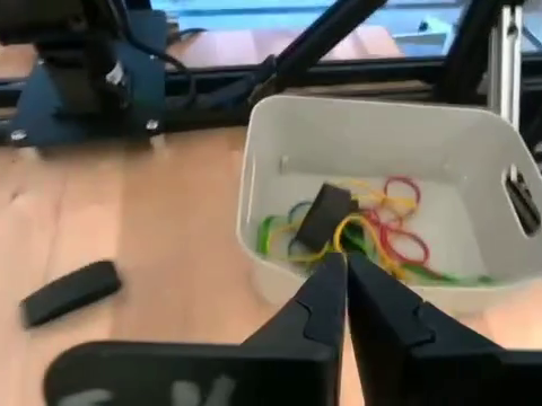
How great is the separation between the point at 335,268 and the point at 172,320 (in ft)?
0.628

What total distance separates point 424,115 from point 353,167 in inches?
2.87

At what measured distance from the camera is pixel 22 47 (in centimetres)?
42.2

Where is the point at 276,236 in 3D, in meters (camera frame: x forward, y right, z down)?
(0.290, 0.005, 0.026)

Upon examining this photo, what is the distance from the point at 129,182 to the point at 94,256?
7.2cm

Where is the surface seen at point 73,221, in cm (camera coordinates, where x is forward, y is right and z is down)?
(29.9, -15.4, 1.5)

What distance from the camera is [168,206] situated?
1.010 feet

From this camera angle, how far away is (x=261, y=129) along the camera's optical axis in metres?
0.271

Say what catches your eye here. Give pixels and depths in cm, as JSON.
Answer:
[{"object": "bin", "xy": [399, 135], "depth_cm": 29.0}, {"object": "small black block", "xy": [69, 292], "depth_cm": 25.0}]

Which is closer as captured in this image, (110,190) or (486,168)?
(486,168)

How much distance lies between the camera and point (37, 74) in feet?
1.193

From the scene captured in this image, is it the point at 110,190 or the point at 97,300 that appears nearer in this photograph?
the point at 97,300

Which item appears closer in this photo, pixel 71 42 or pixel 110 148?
pixel 71 42

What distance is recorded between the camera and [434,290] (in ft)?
0.673

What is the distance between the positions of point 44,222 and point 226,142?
0.163 metres

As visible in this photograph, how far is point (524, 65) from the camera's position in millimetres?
405

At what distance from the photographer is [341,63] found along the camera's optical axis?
0.405 metres

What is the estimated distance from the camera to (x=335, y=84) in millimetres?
407
